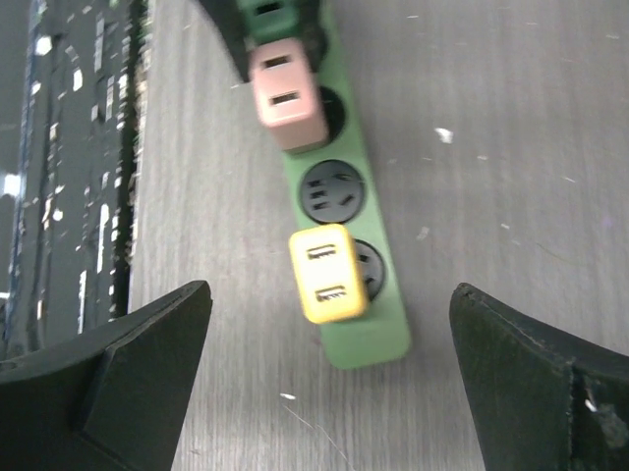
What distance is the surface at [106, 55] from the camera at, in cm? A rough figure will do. 28 centimetres
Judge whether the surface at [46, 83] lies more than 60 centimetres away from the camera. No
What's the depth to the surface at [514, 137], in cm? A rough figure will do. 26 centimetres
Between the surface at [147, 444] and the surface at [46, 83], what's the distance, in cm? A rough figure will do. 26 centimetres
